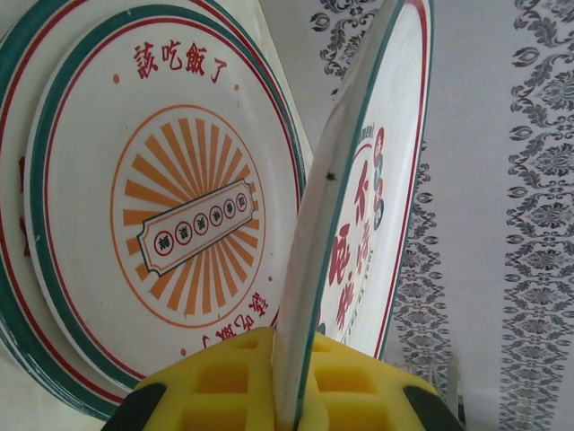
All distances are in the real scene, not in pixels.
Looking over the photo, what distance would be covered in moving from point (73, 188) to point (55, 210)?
0.41 inches

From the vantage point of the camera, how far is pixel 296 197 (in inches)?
10.37

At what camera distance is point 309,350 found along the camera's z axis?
62mm

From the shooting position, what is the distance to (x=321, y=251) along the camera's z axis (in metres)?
0.062

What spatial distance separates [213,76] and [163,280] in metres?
0.110

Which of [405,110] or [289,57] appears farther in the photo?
[289,57]

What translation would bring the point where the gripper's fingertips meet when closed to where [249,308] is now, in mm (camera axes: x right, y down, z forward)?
(-20, 20, 119)

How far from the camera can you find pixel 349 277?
147 millimetres

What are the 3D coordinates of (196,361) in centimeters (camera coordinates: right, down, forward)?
(-1.7, 2.9, 7.2)

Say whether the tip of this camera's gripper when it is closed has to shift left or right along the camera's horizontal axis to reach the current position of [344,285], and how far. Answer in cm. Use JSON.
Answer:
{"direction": "right", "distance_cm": 2.5}

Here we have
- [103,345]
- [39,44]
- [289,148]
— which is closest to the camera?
[39,44]

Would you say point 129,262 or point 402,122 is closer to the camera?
point 129,262

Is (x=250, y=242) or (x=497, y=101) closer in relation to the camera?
(x=250, y=242)

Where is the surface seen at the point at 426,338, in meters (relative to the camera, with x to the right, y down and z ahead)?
(0.210, 0.172, 0.506)

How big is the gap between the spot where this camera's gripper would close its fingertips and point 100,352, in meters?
0.073

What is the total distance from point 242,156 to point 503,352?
18.45 inches

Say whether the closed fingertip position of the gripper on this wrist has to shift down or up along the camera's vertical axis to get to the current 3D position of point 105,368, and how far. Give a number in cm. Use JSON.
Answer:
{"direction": "down", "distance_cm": 1.9}

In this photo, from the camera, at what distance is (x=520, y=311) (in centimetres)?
40.8

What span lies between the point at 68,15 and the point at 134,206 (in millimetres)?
69

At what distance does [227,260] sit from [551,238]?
1.031 ft

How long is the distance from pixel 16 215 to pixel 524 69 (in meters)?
0.304

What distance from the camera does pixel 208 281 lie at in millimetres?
185

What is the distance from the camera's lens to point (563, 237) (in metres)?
0.325

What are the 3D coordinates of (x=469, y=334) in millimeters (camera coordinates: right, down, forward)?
(253, 156, 470)

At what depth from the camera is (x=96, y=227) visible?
129mm

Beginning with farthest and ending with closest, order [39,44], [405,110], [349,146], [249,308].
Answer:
[249,308] → [405,110] → [39,44] → [349,146]

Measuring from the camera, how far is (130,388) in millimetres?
133
